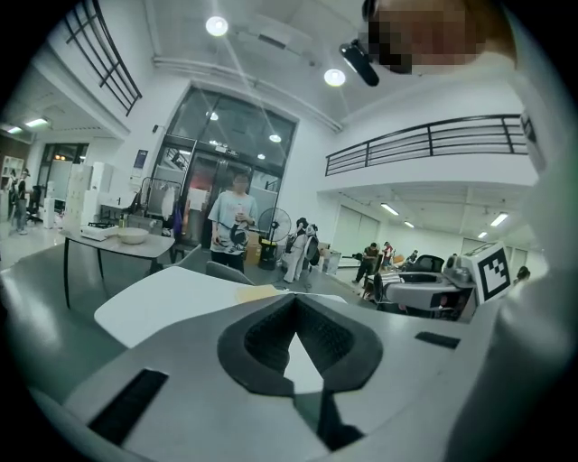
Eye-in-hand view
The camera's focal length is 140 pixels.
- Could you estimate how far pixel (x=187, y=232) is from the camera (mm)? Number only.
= 3004
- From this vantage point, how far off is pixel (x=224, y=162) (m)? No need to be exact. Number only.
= 3.13
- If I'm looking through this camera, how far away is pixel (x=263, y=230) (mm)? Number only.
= 3603
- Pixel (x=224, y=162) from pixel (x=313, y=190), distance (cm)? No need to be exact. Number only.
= 264
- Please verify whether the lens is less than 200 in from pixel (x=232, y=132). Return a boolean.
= True
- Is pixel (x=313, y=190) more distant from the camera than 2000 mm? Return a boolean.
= True
